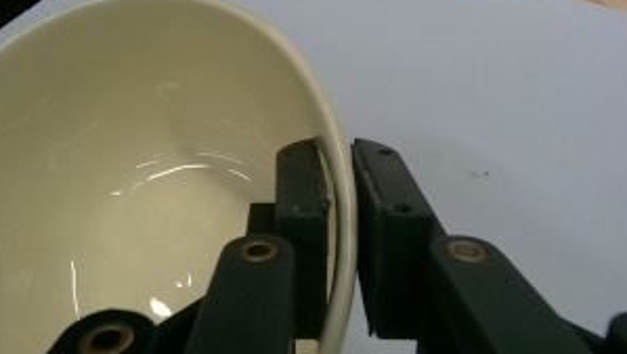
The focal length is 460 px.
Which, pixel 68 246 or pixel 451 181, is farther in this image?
pixel 451 181

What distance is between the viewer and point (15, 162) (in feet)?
0.536

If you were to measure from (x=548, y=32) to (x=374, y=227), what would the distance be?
0.243 m

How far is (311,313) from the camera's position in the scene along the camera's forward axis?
0.079 meters

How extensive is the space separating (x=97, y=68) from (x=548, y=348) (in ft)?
0.538

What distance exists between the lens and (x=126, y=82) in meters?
0.168

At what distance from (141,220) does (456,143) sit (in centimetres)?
15.2

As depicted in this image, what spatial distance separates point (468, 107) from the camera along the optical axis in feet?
0.789

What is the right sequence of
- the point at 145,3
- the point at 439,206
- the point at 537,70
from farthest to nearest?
the point at 537,70 → the point at 439,206 → the point at 145,3

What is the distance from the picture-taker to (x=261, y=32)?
0.404ft

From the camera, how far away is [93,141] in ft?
0.570

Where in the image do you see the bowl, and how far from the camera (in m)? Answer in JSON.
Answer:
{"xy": [93, 216], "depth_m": 0.176}

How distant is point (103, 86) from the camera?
16.7 centimetres

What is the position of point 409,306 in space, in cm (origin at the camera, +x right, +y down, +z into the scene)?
(1.6, 2.2, 7.9)

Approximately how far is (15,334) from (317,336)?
12.6 centimetres

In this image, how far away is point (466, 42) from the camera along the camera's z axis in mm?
266

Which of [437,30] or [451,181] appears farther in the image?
[437,30]

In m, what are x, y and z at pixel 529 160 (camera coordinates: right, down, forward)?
(0.103, -0.008, 0.221)
